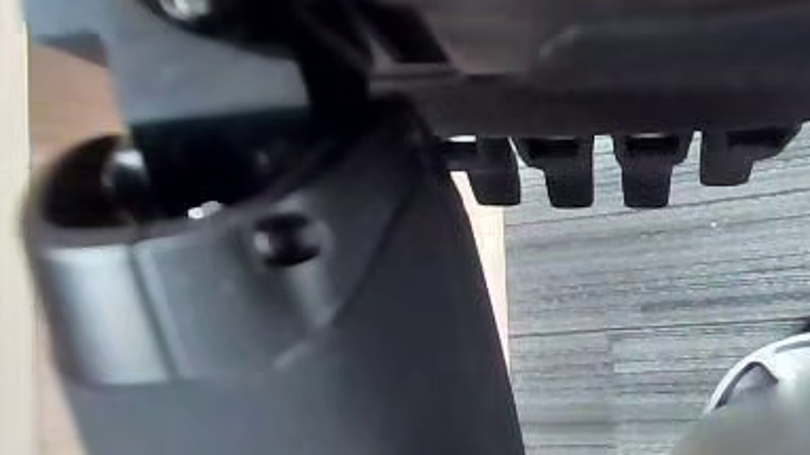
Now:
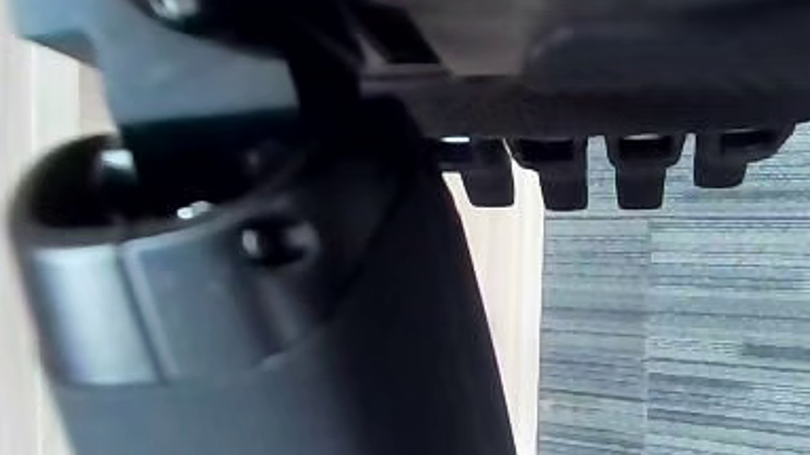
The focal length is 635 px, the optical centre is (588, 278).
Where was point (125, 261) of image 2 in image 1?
on the gripper
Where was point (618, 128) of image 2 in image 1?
on the gripper
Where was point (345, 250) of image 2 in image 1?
on the gripper
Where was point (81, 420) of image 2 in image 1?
on the gripper
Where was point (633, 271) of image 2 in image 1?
[600, 382]
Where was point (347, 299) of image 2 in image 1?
on the gripper
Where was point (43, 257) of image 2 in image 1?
on the gripper
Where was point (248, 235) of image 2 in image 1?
on the gripper
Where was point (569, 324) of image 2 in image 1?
[542, 439]
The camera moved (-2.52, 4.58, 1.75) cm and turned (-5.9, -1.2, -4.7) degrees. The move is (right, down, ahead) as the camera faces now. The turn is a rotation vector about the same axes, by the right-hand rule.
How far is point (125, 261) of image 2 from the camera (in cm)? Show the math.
Same point in image 1: it moves with the camera, so can't triangulate
Estimated depth ≈ 4.4 cm
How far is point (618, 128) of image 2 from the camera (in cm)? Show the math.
Same point in image 1: it moves with the camera, so can't triangulate
Estimated depth ≈ 7.8 cm
